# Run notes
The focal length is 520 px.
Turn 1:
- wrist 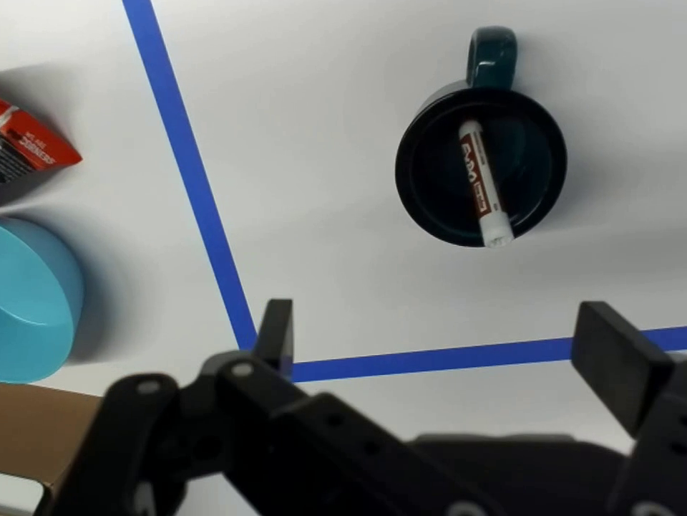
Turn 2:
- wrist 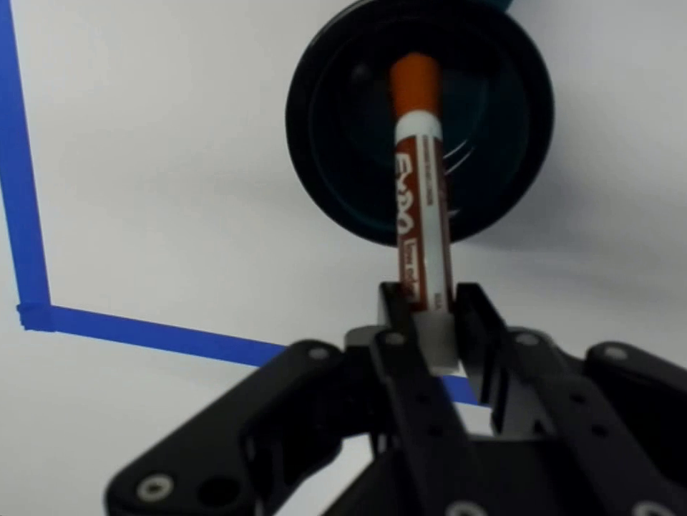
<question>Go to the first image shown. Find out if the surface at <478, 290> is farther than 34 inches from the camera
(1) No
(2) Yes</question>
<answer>(1)</answer>
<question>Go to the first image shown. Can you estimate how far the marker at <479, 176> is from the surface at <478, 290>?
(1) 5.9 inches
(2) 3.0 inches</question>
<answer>(1)</answer>
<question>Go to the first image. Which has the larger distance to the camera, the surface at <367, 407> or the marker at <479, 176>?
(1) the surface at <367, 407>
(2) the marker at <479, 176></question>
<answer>(1)</answer>
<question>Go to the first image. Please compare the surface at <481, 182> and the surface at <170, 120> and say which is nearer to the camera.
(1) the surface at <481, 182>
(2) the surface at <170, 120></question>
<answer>(1)</answer>
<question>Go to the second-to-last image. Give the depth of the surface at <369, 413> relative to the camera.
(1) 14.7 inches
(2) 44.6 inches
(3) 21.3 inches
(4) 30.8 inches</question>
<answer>(3)</answer>
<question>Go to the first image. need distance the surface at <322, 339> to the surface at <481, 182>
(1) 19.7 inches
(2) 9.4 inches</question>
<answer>(2)</answer>
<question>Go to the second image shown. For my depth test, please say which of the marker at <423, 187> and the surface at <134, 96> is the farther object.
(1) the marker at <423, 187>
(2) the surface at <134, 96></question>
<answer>(2)</answer>
